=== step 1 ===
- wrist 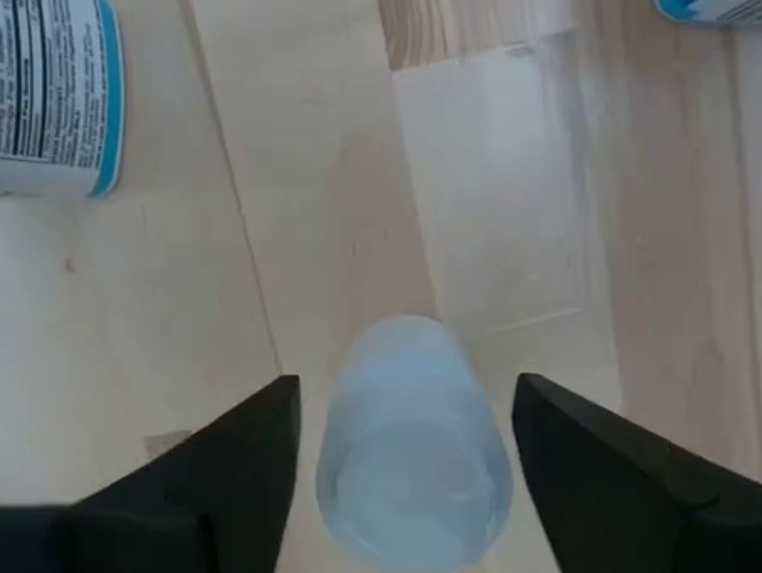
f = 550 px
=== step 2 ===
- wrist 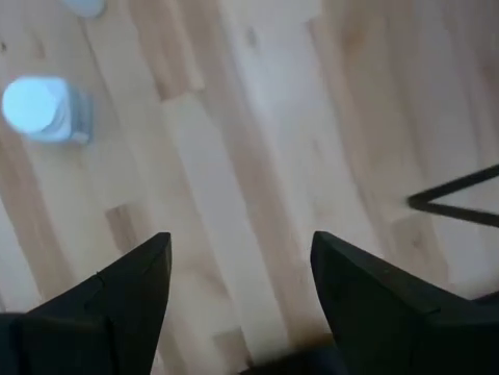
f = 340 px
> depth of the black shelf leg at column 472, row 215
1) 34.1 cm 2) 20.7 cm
1
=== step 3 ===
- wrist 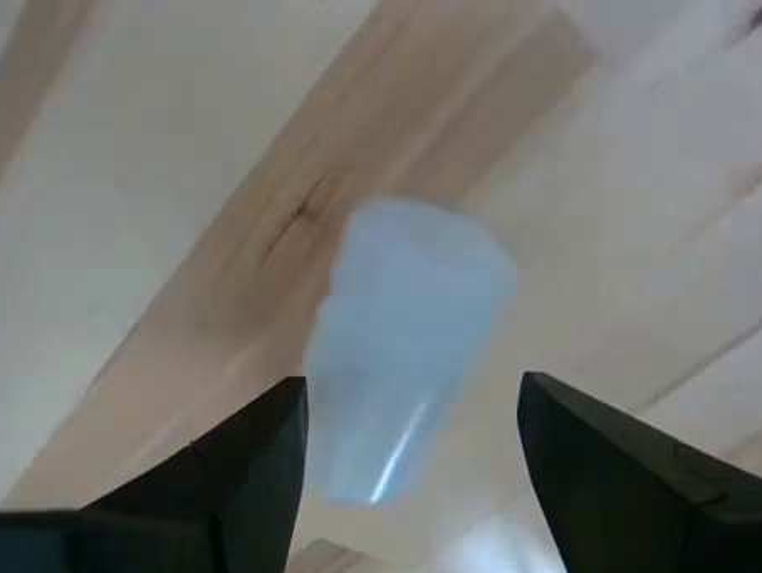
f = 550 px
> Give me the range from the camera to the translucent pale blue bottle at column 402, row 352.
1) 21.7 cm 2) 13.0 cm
2
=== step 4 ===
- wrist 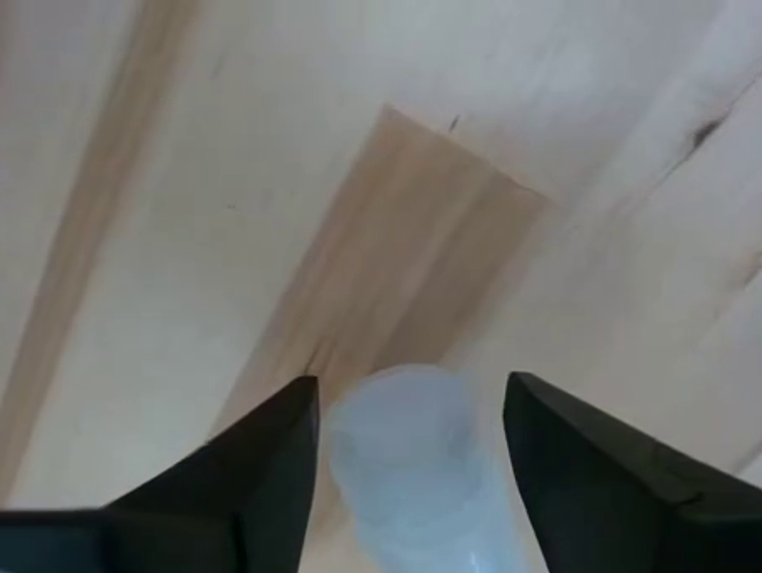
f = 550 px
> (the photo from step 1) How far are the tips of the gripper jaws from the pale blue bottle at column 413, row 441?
2.3 cm
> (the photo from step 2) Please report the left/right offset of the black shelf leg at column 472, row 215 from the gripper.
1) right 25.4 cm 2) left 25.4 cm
1
